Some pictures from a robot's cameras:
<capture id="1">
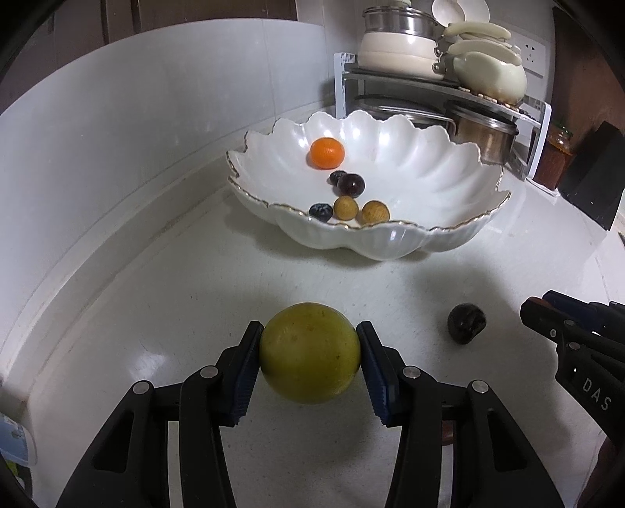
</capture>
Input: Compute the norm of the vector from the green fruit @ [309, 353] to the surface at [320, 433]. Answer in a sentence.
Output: The distance is about 2.7 inches.
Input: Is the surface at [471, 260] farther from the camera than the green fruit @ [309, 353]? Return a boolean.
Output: True
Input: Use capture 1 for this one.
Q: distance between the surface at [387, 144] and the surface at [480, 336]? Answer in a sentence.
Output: They're about 11.0 inches apart.
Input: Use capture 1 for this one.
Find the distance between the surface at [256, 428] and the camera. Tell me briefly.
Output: 4.6 inches.
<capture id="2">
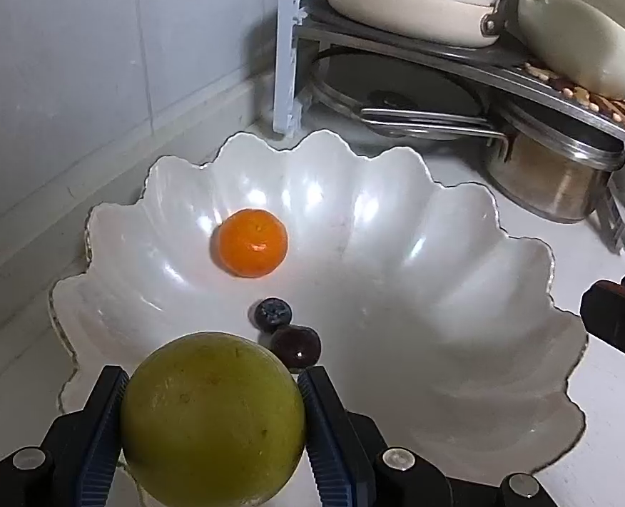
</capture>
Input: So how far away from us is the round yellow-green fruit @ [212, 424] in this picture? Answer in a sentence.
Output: The camera is 3.2 inches from the round yellow-green fruit @ [212, 424].
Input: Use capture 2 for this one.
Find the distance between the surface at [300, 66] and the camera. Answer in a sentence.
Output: It's 15.6 inches away.
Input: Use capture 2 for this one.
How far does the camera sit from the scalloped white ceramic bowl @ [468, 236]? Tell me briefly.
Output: About 11.6 inches from the camera.
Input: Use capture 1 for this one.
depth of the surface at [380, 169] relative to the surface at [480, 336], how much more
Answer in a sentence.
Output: That's about 6.0 inches.
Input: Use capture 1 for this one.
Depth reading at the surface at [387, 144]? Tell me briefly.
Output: 11.9 inches from the camera.
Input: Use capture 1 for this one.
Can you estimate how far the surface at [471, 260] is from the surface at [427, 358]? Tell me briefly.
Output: Somewhere around 4.4 inches.
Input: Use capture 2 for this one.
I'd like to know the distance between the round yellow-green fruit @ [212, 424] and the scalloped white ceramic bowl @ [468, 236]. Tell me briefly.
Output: Roughly 9.9 inches in a straight line.
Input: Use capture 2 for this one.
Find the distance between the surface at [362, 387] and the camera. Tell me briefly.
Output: 9.5 inches, roughly.
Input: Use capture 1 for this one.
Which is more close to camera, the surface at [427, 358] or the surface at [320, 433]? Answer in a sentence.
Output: The nearer one is the surface at [320, 433].
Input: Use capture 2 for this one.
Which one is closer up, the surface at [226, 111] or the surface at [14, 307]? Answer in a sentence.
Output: That would be the surface at [14, 307].
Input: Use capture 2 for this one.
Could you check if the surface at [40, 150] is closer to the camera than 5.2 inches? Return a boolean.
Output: False
